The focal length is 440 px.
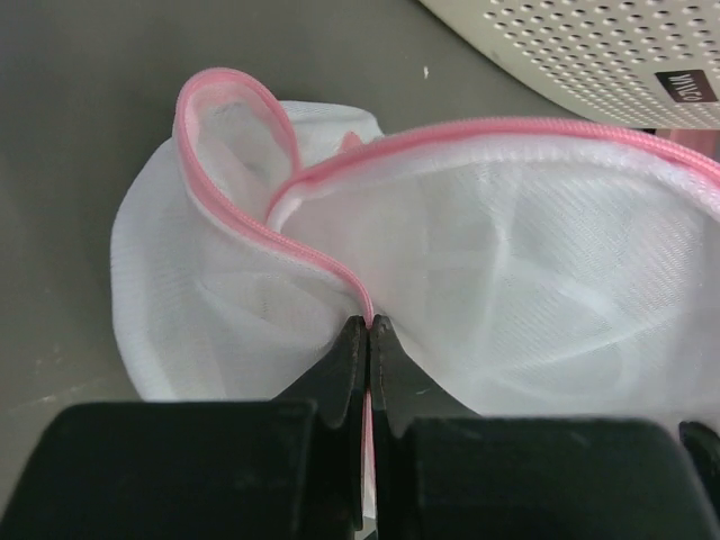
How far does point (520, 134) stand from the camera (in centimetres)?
11.9

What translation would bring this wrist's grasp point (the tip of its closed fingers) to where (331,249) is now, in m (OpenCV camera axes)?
(-0.013, -0.026, 0.001)

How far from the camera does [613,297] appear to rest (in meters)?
0.144

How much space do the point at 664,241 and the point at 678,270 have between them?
0.039ft

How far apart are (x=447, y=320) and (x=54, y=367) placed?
0.145 meters

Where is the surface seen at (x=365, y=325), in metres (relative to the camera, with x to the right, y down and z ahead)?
(0.000, 0.017, 0.134)

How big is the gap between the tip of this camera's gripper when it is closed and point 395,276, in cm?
2.0

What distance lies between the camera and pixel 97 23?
147 mm

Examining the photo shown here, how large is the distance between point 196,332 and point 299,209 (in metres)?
0.062

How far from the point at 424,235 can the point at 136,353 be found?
0.389ft

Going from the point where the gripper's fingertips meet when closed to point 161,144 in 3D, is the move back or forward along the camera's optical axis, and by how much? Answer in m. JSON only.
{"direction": "forward", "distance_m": 0.019}

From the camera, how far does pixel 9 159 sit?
140mm

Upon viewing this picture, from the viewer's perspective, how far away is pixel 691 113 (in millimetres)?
296

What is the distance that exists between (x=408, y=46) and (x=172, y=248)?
0.167m

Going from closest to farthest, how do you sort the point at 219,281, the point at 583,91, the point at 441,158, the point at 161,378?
the point at 441,158, the point at 219,281, the point at 161,378, the point at 583,91

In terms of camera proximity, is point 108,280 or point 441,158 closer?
point 441,158

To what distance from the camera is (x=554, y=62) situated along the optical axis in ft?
0.794

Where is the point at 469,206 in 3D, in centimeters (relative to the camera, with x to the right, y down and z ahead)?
(3.2, -2.0, 13.5)

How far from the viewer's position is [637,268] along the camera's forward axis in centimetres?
13.8

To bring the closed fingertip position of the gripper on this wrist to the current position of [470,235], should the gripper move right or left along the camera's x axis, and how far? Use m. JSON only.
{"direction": "right", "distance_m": 0.032}

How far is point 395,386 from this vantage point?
0.086 metres

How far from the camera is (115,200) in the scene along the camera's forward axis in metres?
0.162

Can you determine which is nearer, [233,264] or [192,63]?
[233,264]

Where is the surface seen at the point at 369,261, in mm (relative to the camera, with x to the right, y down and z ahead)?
(1, -3, 150)

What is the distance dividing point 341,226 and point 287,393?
7.4cm

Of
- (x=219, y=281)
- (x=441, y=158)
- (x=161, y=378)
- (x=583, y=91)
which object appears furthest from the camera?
(x=583, y=91)
